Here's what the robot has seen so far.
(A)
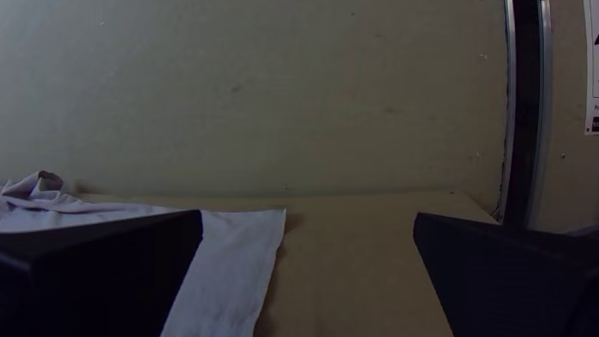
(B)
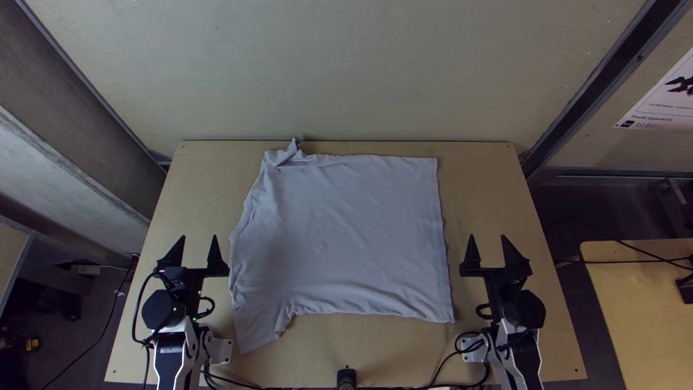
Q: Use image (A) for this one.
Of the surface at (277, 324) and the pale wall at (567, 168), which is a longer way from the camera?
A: pale wall at (567, 168)
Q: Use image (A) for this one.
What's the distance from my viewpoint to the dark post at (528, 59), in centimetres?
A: 50.4
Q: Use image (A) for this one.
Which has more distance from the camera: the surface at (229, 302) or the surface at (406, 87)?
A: surface at (406, 87)
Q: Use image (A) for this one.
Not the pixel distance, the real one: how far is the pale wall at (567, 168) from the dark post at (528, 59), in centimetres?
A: 25.4
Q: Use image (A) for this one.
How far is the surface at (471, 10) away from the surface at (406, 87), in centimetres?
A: 19.3
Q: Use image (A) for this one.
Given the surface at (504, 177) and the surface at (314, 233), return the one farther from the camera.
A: surface at (504, 177)
